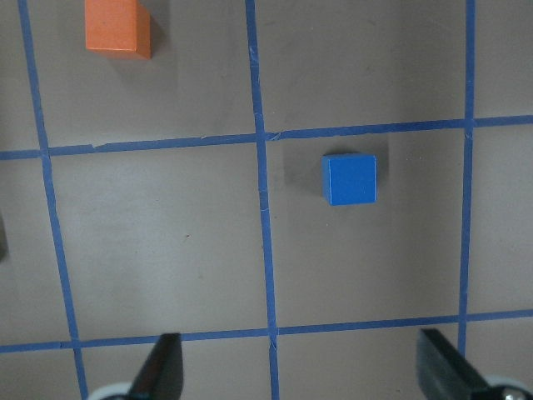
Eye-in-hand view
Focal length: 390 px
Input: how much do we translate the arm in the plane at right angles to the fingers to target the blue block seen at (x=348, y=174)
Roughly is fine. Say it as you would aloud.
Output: seven centimetres to the right, six centimetres up
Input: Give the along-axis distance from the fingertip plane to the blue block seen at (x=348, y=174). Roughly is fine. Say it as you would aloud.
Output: twenty-four centimetres
